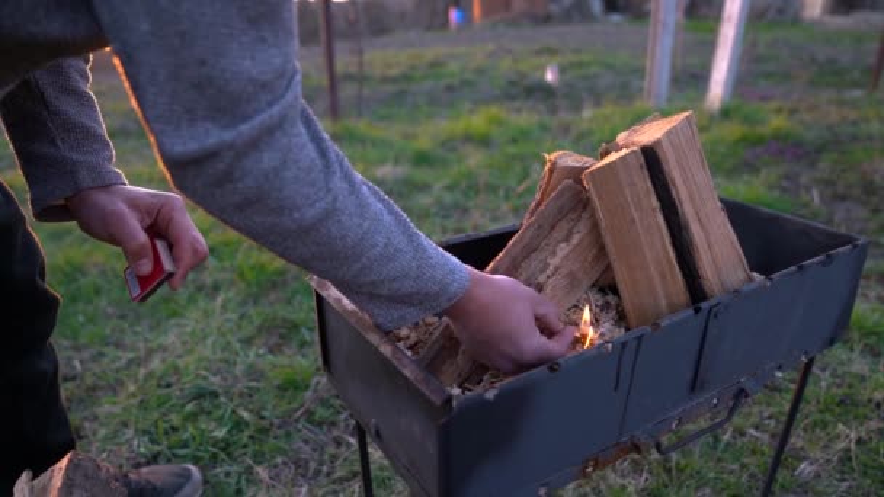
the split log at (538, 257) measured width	3 inches
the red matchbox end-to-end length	2 inches
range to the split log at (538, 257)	34 inches
